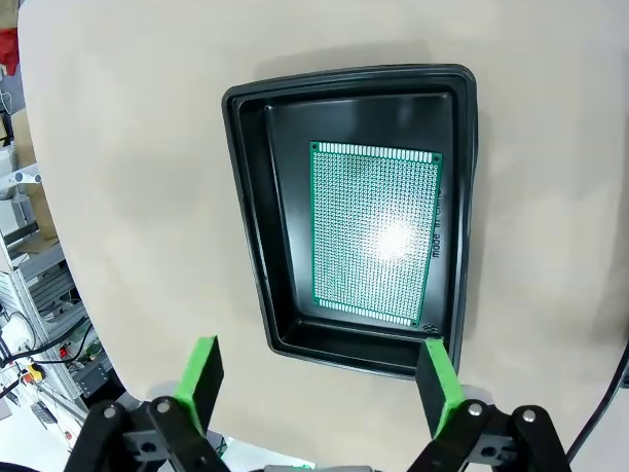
straight-line distance the pale green BCB located at 376,231 to the surface at 420,372	114 mm
farther item, the pale green BCB located at 376,231 vs the surface at 420,372	the pale green BCB located at 376,231
the surface at 139,463 distance from lens	86 mm
camera range to the surface at 44,295	1542 mm
the surface at 354,233 depth estimate	236 mm
the surface at 538,390–the surface at 516,369 distance	30 mm
